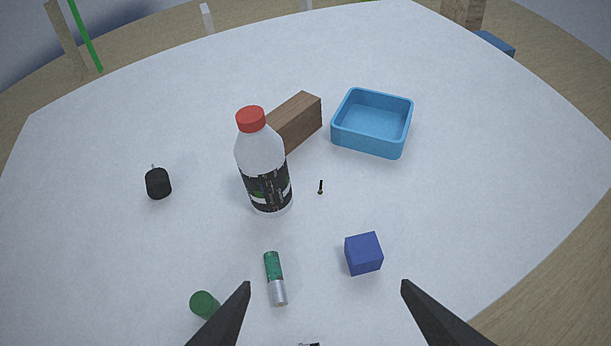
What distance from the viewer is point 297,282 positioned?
33.3cm

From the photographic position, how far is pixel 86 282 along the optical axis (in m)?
0.336

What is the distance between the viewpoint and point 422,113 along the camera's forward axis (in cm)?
51.0

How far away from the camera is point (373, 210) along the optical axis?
38.9 centimetres

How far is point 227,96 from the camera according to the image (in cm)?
58.7

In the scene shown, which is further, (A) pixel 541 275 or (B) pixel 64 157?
(A) pixel 541 275

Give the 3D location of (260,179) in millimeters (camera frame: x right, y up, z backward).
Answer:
(-50, -7, -329)

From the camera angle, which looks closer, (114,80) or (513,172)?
(513,172)

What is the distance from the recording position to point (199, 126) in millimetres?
533

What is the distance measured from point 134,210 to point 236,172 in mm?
178

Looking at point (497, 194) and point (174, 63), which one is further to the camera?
point (174, 63)

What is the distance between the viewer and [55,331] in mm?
282

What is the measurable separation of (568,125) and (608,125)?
2.117 metres

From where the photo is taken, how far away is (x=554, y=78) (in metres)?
1.885

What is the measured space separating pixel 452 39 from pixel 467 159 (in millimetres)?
480

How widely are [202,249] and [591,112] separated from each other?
2.785 m

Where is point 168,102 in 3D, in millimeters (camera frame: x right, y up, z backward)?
(-302, 155, -600)
